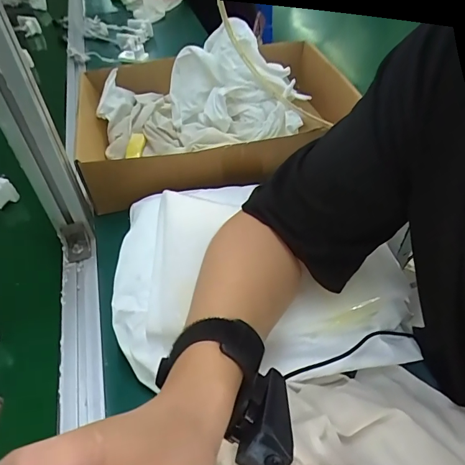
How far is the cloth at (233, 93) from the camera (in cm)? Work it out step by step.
Edges: (170, 97), (311, 97)
Physical size ~ 20.5 cm
Size in pixels = 311 - 170 = 141 px
Focal length ~ 400 px
Distance from the camera = focal length * physical size / size in pixels = 400 * 20.5 / 141 = 58.2 cm
